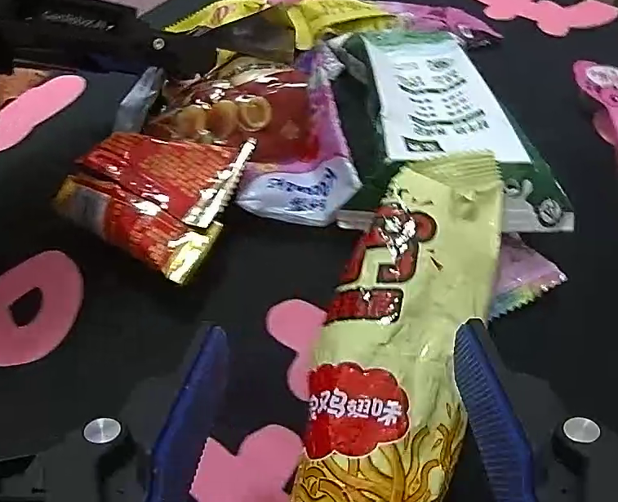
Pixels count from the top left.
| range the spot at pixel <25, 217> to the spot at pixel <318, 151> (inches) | 6.1 |
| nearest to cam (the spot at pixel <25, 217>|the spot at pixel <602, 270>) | spot at pixel <602, 270> |
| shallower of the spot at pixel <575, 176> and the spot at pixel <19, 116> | spot at pixel <575, 176> |
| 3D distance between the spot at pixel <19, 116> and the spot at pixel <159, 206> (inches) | 7.4 |
